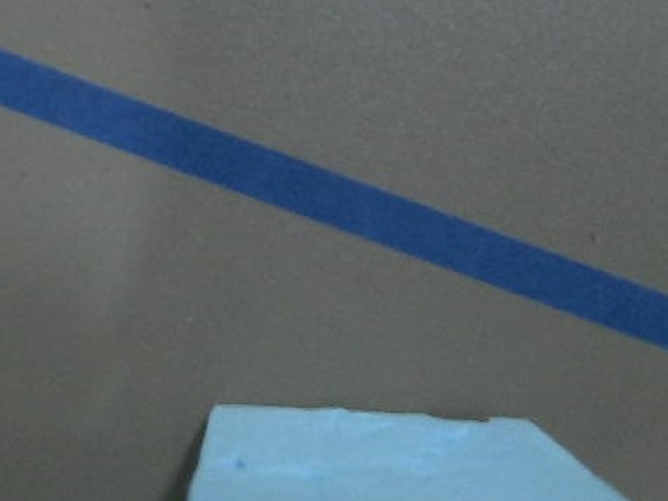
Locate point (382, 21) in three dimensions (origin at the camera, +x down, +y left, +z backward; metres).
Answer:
(-0.044, -0.009, -0.154)

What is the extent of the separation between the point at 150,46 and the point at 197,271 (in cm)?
4.4

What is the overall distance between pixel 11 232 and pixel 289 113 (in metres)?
0.06

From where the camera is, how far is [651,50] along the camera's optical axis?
0.522 feet

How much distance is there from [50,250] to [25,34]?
4.1cm

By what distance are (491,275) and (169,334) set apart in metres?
0.06

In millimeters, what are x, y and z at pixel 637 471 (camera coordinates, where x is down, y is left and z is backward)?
(43, -58, -163)

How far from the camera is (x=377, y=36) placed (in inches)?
6.06

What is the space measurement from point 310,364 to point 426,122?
0.168 ft

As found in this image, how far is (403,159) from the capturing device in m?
0.16

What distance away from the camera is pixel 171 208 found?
0.496 feet

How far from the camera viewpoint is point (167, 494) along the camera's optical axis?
0.15m

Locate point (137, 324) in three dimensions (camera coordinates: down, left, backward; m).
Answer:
(0.014, 0.037, -0.151)

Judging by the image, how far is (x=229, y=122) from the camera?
0.15 metres

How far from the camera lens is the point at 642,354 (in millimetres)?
162

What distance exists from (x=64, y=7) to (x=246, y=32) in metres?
0.04

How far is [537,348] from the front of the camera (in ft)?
0.52

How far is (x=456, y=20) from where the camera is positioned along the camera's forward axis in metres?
0.15
